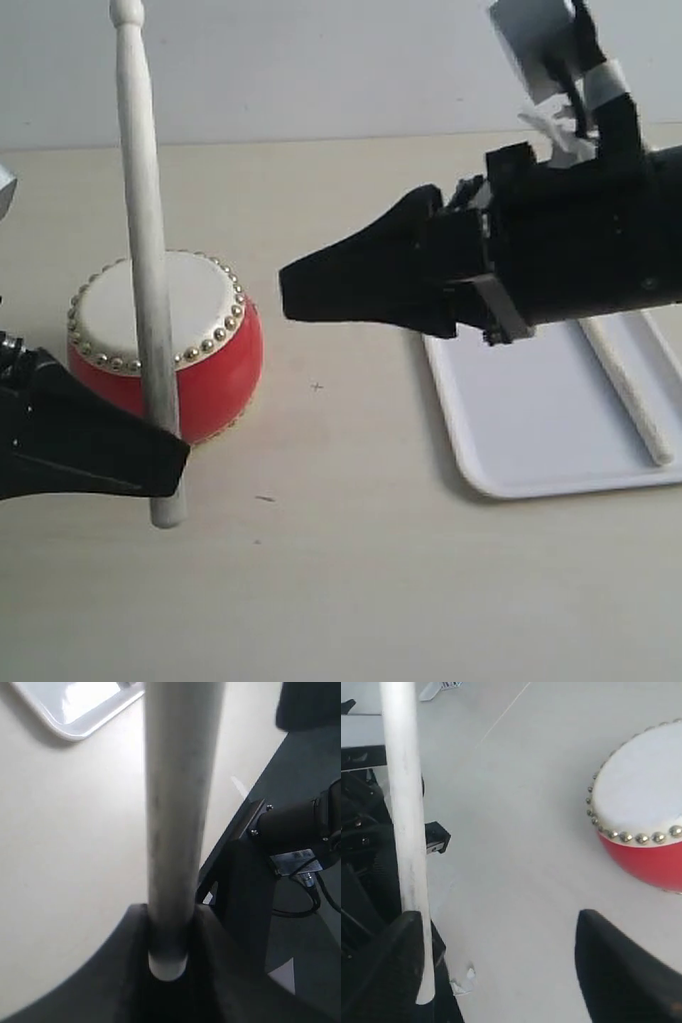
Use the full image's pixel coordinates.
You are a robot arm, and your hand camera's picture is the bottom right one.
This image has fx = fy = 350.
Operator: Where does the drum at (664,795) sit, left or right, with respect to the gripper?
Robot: Right
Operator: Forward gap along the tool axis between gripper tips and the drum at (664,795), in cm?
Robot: About 13.9 centimetres
